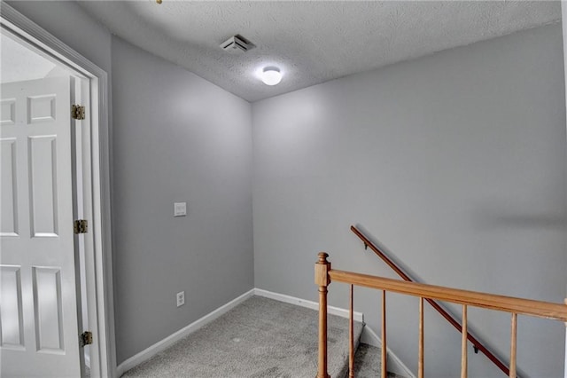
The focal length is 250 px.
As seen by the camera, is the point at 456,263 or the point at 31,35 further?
the point at 456,263

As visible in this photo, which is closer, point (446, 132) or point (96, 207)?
point (96, 207)

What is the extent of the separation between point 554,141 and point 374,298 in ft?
5.84

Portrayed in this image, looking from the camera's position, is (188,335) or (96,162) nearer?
(96,162)

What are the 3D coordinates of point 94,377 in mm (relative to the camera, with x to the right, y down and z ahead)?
(-1187, 1181, 1562)

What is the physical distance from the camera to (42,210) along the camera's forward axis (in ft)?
5.25

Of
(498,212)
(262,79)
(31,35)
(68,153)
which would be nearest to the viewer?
(31,35)

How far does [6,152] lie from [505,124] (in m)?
3.47

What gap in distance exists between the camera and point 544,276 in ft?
5.62

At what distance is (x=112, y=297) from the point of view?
1.63 m

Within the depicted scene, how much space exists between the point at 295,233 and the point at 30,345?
217 cm

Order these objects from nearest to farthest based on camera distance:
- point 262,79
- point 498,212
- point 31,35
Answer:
point 31,35
point 498,212
point 262,79

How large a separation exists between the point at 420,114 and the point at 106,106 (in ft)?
7.84

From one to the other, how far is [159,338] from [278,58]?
2.46 meters

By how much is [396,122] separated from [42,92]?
2.66 meters

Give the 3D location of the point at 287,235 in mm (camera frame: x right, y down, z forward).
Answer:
(45, 522, 2793)

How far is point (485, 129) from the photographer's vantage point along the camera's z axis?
1.90 metres

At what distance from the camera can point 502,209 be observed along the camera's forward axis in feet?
6.03

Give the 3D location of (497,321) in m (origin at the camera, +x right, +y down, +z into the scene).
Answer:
(1.61, 1.00, 1.87)

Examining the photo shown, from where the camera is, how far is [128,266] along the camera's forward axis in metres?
1.77

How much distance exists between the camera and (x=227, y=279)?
8.63ft

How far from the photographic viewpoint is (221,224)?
2.58 m

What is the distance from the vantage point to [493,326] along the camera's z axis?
188 centimetres
